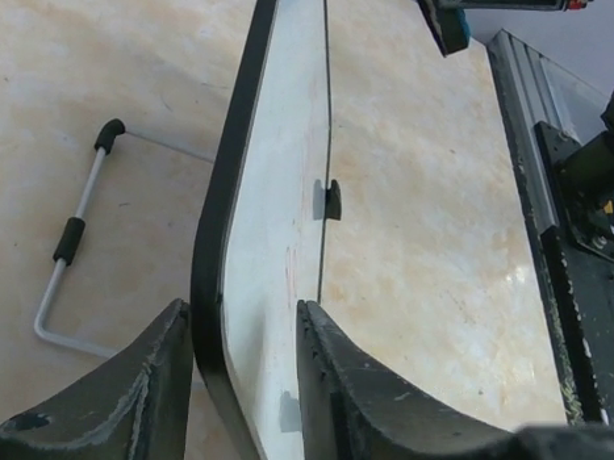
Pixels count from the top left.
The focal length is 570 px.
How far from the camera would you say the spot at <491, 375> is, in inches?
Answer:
16.7
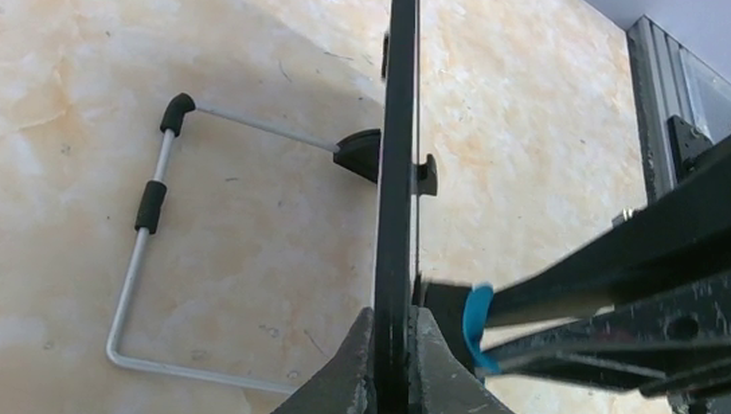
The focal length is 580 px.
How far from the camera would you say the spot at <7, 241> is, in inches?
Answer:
10.2
